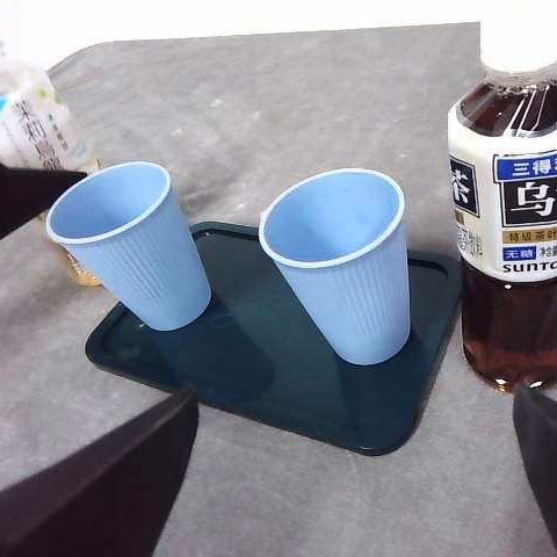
Turned upside down by a half turn, would the image show the held bottle at (x=21, y=110) in its left half?
=> no
Nudging the held bottle at (x=21, y=110) so it sits further from the image's vertical centre line means moving it which way, left or right?
=> left
